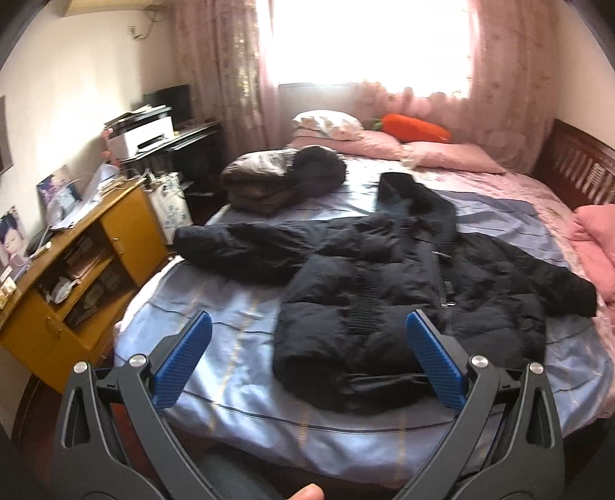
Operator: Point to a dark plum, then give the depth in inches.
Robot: Dark plum not found
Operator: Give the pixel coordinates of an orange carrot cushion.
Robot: column 414, row 129
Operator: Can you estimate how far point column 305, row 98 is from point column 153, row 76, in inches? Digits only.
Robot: 51.8
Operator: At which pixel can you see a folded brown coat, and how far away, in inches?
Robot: column 281, row 178, 30.1 inches
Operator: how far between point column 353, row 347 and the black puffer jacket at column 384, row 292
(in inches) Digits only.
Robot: 5.1
